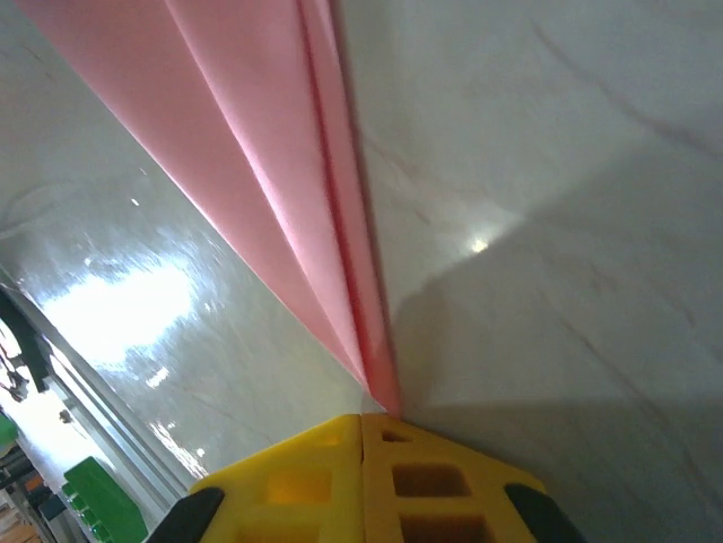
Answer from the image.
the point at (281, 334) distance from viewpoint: 3.8 in.
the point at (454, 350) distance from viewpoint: 2.7 in.
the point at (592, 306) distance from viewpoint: 2.0 in.
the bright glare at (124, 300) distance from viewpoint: 6.0 in.
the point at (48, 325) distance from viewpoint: 9.7 in.
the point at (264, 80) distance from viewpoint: 2.6 in.
